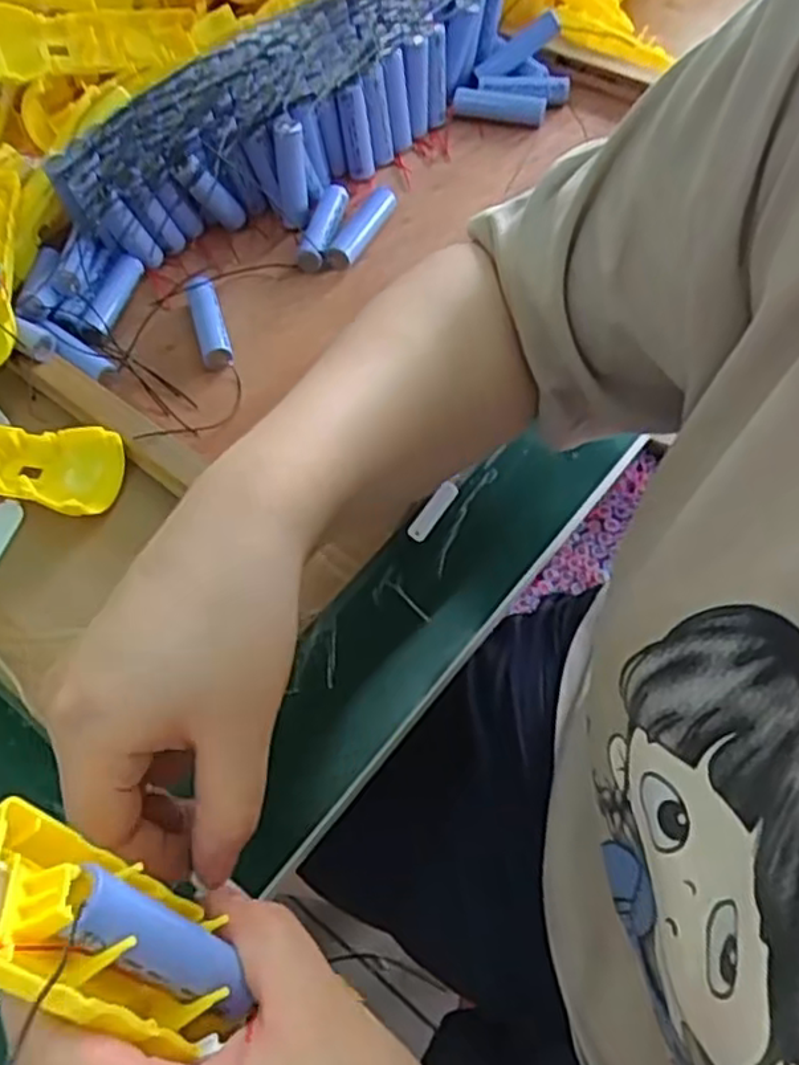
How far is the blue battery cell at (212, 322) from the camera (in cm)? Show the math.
Endpoints: (196, 277), (221, 369)
Actual span ≈ 5.8 cm
Span in the image = √((221 - 196)² + (369 - 277)²) = 95 px
Focal length ≈ 820 px
Distance = focal length × actual span / span in the image = 820 × 5.8 / 95 = 50.1 cm
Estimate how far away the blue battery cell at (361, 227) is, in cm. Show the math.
Endpoints: (391, 188), (330, 268)
Actual span ≈ 6.5 cm
Span in the image = √((391 - 330)² + (268 - 188)²) = 101 px
Distance = focal length × actual span / span in the image = 820 × 6.5 / 101 = 52.8 cm
